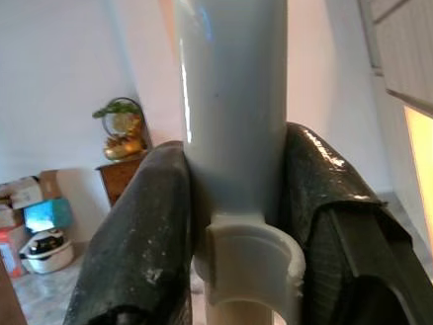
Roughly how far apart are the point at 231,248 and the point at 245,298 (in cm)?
1.2

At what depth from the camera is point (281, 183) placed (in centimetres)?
8.2

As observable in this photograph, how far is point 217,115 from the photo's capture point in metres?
0.076

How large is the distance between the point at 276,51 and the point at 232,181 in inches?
1.02

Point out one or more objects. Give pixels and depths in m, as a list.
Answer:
- white handle (231,71): 0.073 m

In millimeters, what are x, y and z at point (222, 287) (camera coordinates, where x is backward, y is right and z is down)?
(-80, 1, 25)

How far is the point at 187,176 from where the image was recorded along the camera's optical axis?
79 mm

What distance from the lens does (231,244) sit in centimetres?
7.5

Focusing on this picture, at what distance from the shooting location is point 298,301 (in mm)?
69

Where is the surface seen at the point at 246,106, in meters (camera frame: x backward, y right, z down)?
(-0.075, 0.006, -0.010)

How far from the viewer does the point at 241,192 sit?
0.079 m

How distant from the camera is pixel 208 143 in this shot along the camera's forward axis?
0.256 ft

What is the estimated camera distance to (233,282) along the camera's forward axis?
0.257 ft
